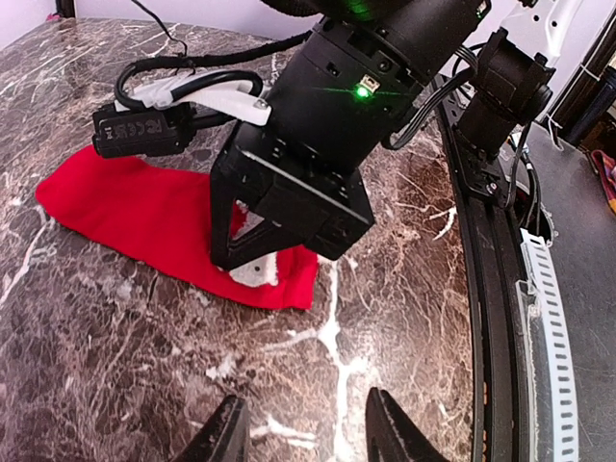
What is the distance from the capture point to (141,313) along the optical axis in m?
0.18

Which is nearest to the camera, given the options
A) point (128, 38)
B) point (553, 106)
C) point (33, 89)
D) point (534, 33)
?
point (534, 33)

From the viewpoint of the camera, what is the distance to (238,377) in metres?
0.17

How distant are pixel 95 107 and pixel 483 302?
0.41 metres

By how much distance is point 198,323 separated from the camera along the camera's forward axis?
0.19 metres

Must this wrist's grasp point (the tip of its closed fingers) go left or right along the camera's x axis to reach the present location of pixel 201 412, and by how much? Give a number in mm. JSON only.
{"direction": "left", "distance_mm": 56}

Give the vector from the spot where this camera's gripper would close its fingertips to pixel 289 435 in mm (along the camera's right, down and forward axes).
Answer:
(-8, 61, 70)

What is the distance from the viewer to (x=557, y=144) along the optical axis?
478mm

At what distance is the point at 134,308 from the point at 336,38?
0.18m

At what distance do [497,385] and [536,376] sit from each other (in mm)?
44

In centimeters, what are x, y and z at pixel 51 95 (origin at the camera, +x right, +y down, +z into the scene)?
(-28.5, -15.7, 28.3)

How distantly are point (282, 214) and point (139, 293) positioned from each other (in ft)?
0.40

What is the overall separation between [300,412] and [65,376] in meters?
0.14

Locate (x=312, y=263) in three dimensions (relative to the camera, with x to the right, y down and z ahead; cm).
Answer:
(0.8, 2.1, 22.5)

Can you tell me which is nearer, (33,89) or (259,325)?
(259,325)

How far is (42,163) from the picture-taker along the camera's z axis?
229 mm

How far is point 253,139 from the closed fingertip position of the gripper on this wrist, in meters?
0.10

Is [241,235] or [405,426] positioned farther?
[241,235]

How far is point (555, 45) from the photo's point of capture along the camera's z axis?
208 mm

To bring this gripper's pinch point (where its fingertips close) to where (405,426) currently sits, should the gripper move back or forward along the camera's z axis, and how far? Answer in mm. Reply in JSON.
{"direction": "back", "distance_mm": 25}

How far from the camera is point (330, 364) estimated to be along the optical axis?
0.19 m

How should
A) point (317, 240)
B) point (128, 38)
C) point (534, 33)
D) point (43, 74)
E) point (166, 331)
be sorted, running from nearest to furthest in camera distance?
1. point (317, 240)
2. point (166, 331)
3. point (534, 33)
4. point (43, 74)
5. point (128, 38)

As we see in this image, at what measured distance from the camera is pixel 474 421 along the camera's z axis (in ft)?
0.59

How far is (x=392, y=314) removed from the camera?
0.22 m

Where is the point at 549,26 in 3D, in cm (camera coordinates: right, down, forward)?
(22.7, -18.8, 20.0)

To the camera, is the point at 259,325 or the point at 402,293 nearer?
the point at 259,325

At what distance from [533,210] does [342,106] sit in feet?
1.10
